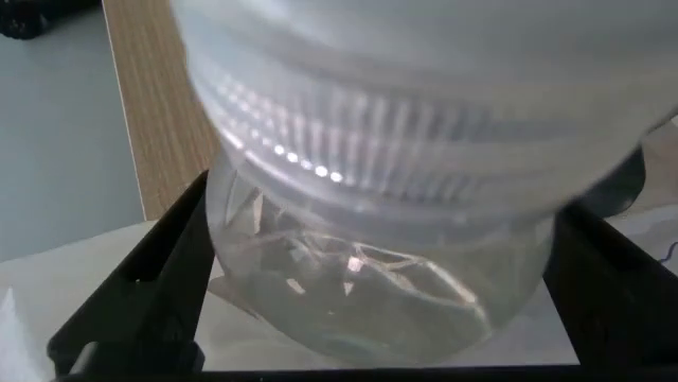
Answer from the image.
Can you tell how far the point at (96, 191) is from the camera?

About 85.0 centimetres.

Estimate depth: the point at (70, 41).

About 105.8 centimetres.

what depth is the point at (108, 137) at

About 91.1 centimetres.

